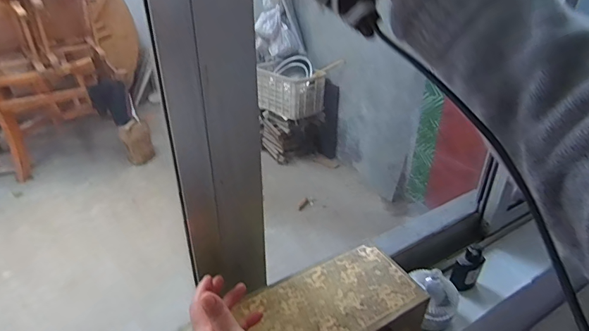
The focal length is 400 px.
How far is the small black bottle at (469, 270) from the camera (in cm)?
80.1
